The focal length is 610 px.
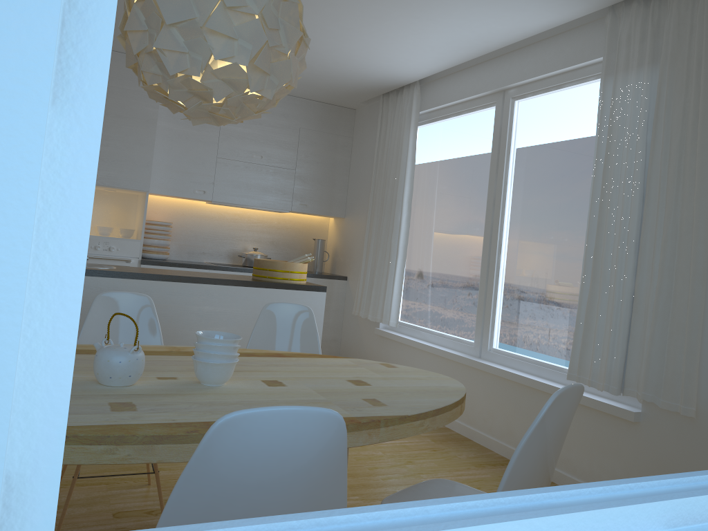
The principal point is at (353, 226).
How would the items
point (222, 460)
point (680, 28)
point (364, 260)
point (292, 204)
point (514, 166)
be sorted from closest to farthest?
point (222, 460), point (680, 28), point (514, 166), point (364, 260), point (292, 204)

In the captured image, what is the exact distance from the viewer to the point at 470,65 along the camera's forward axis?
184 inches

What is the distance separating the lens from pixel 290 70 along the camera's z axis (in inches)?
80.2

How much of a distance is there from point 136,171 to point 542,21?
11.5ft

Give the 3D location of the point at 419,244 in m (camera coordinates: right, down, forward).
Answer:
(0.56, 0.15, 5.24)

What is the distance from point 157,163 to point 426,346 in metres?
2.91

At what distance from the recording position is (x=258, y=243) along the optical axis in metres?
6.40

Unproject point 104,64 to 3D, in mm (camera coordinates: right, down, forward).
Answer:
(-143, -93, 351)

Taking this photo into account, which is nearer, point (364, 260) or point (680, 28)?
point (680, 28)

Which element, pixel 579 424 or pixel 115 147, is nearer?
pixel 579 424

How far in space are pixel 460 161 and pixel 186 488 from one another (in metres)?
4.04

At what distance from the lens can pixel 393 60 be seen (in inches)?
186

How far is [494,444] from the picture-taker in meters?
3.99

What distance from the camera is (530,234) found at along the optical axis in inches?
159

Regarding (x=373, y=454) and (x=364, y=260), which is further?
(x=364, y=260)

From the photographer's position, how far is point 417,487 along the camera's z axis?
1.95 meters

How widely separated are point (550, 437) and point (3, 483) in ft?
4.90

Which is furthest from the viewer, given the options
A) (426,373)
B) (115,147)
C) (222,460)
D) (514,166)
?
(115,147)

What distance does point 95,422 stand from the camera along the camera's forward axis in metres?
1.46

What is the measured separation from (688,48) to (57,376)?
3347 millimetres

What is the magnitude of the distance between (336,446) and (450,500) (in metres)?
0.70

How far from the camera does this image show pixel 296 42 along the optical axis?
207 centimetres

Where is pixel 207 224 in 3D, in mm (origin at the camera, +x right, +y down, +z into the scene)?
(-1474, -25, 6166)
